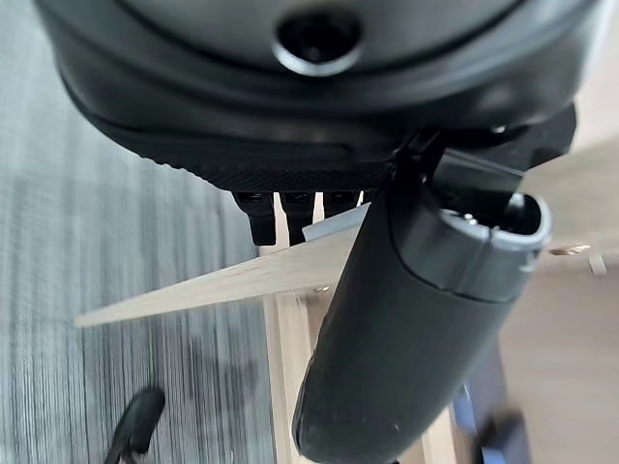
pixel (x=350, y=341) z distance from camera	7 cm
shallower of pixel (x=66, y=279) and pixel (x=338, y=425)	pixel (x=338, y=425)
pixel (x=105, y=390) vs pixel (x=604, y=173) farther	pixel (x=105, y=390)
